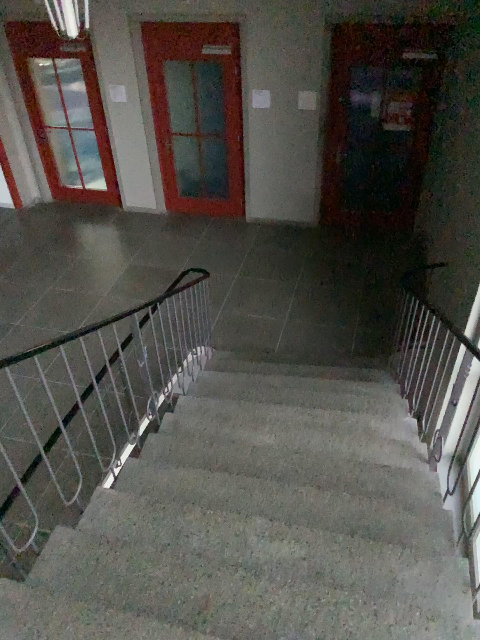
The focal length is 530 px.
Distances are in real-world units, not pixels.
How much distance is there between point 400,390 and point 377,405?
1.27 ft

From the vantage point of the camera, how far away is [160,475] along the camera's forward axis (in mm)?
2660

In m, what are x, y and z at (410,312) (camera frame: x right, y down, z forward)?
(1.38, -0.01, 4.27)

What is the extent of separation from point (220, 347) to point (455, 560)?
2.97 m

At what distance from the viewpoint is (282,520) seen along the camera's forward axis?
2.33 meters

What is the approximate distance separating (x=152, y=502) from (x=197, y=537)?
322 millimetres

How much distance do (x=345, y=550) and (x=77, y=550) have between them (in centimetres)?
106

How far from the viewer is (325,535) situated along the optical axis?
224 cm

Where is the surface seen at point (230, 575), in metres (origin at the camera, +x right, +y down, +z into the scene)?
(-0.03, 0.98, 1.97)

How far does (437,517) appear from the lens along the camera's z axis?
96.1 inches

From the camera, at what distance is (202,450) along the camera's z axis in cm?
297

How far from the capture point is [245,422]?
133 inches

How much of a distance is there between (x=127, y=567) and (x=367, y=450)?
63.4 inches

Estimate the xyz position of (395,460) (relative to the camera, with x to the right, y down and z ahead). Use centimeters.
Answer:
(88, 82, 297)

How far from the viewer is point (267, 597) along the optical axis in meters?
1.87

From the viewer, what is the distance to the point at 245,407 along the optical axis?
3.64 metres

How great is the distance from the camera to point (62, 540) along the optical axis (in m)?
2.08
